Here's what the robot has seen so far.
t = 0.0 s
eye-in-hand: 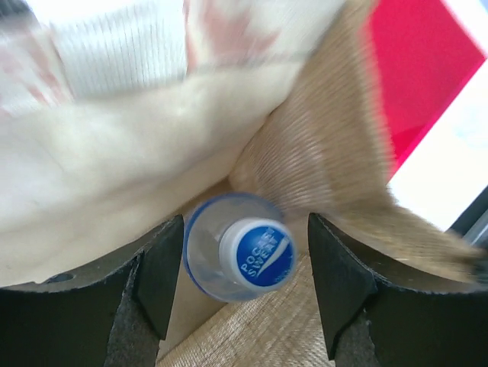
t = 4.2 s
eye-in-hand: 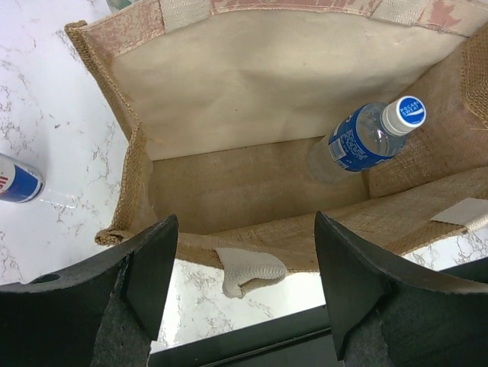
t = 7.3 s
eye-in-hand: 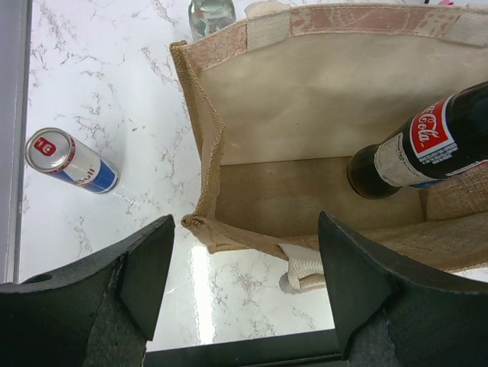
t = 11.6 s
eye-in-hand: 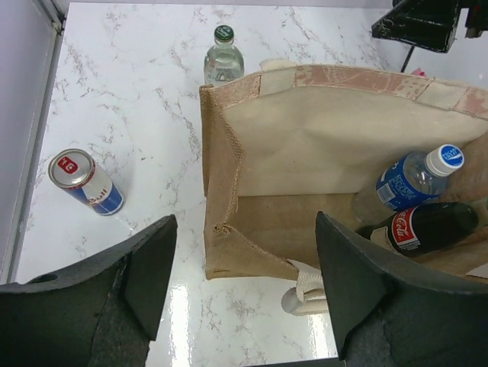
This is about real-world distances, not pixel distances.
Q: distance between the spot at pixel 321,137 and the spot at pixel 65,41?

That's roughly 0.548 m.

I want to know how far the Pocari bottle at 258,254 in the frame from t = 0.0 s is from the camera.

Close to 0.122 m.

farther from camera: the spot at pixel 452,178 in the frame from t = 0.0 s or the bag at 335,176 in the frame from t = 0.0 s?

the spot at pixel 452,178 in the frame from t = 0.0 s

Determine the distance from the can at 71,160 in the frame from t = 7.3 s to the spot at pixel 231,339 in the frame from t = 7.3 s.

approx 0.308 m

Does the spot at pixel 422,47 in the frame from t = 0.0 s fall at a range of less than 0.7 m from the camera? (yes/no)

Yes.

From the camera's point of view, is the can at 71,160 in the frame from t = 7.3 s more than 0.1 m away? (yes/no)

Yes.

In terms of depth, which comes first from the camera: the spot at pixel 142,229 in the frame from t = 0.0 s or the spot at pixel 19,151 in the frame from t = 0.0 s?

The spot at pixel 19,151 in the frame from t = 0.0 s is closer to the camera.

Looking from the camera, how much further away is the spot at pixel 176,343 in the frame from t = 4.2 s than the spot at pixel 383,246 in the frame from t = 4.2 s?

I'd say 0.177 m.

